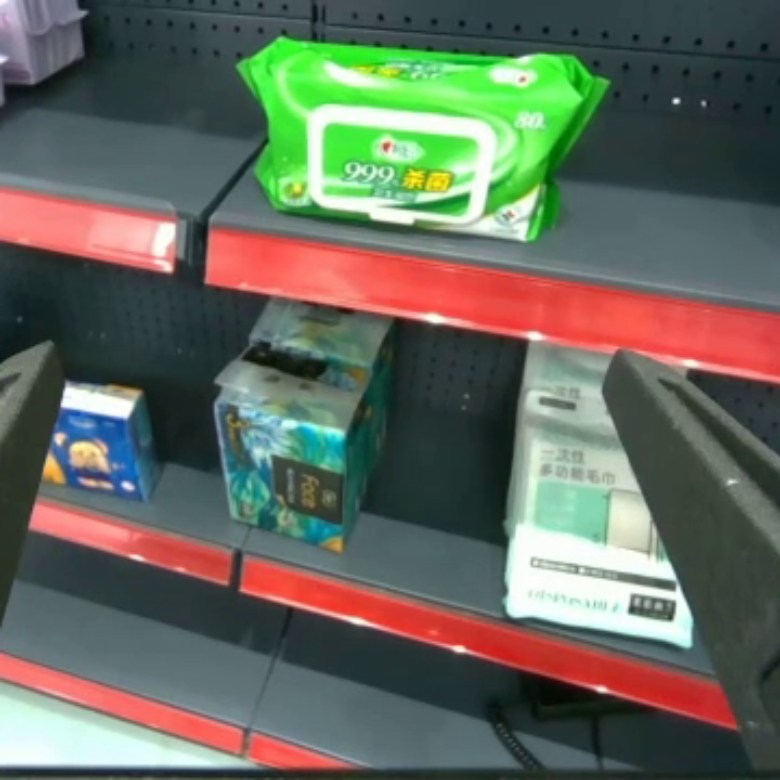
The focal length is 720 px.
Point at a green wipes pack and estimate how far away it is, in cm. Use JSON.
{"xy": [419, 137], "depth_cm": 42.9}
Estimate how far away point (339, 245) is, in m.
0.47
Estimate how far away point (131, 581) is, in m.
1.11
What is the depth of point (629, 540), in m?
0.70
